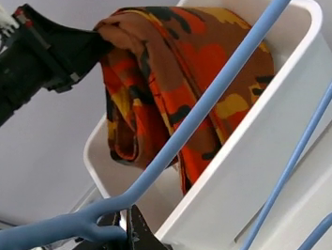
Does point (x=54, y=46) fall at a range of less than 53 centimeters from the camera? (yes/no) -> Yes
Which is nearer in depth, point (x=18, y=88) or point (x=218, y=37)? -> Point (x=18, y=88)
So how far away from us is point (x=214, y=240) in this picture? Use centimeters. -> 49.4 centimeters
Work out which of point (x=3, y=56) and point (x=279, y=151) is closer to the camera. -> Point (x=3, y=56)
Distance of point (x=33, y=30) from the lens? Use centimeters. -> 37.8 centimeters
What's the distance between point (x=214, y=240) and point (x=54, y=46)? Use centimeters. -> 32.0 centimeters
